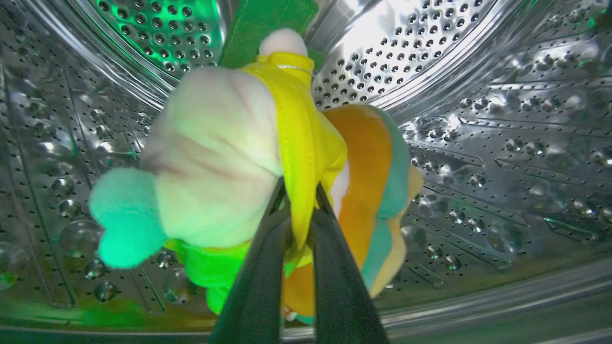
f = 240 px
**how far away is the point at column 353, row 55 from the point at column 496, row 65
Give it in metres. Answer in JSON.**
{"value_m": 0.170}

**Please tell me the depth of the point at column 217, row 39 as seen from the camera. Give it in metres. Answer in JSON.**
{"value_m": 0.264}

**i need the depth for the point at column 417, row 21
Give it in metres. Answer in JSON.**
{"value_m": 0.257}

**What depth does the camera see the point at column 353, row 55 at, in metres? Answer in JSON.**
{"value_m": 0.288}

